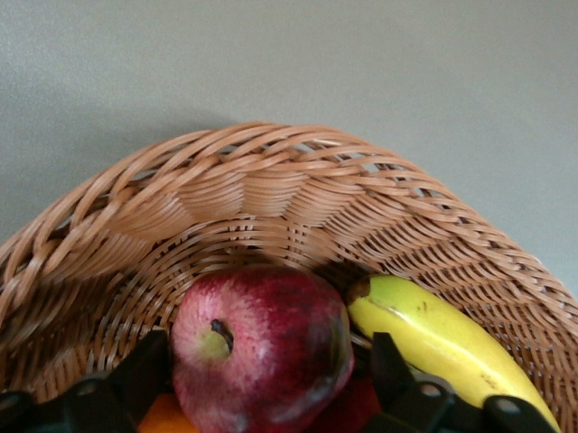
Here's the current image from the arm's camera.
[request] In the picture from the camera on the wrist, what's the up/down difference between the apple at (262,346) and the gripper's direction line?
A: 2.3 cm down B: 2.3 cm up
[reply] B
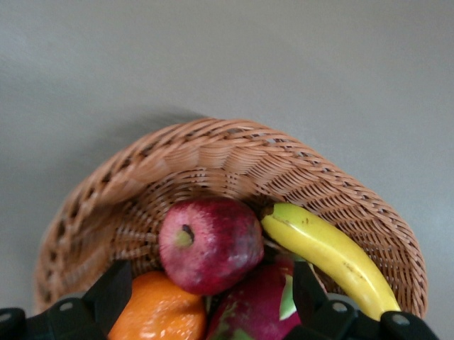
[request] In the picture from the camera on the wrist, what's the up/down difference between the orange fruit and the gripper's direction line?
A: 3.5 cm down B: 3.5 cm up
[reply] A
